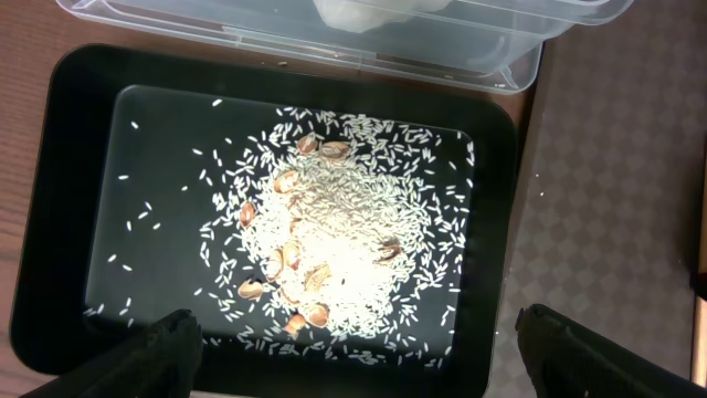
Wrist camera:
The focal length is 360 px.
The black tray @ column 55, row 338 lies ahead of the gripper tips, along the gripper axis, by 8.4 centimetres.
The up/down offset of the black tray @ column 55, row 338 from the tool axis, in the gripper's own frame, is 9.7 centimetres down.
With respect to the fingers, the black tray @ column 55, row 338 is located on the left.
